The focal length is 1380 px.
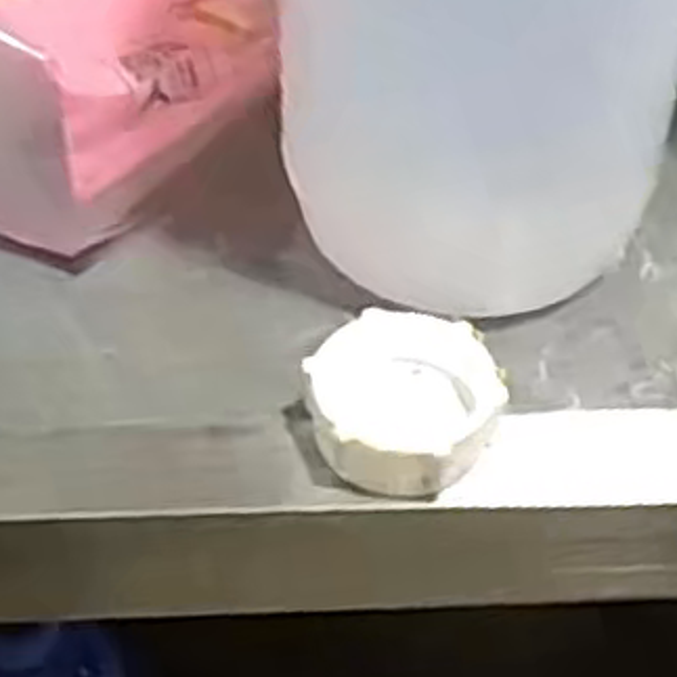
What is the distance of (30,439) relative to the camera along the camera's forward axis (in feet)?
0.955

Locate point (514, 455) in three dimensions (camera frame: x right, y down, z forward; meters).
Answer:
(0.037, 0.025, 0.291)

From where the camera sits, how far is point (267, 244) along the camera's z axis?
332 mm

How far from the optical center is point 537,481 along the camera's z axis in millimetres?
288

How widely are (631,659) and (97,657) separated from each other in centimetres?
31.7

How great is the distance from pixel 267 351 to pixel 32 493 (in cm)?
6.1

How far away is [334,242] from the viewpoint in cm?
32.3

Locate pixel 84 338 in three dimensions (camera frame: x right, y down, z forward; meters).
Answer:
(-0.057, 0.000, 0.312)

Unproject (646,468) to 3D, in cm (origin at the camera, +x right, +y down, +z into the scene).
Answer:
(6.5, 2.8, 28.9)

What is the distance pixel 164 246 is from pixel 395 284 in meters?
0.056

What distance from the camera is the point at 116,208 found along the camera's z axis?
1.049 ft

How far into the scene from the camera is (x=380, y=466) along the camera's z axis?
0.275 metres

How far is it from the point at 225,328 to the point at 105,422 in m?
0.036

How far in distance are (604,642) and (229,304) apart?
45.1 centimetres

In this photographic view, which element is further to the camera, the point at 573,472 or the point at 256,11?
the point at 256,11

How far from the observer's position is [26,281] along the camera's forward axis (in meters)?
0.321

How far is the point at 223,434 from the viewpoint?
294 millimetres

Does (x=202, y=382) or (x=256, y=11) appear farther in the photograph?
(x=256, y=11)

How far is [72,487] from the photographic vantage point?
284 mm

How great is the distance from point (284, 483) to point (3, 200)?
0.316 feet
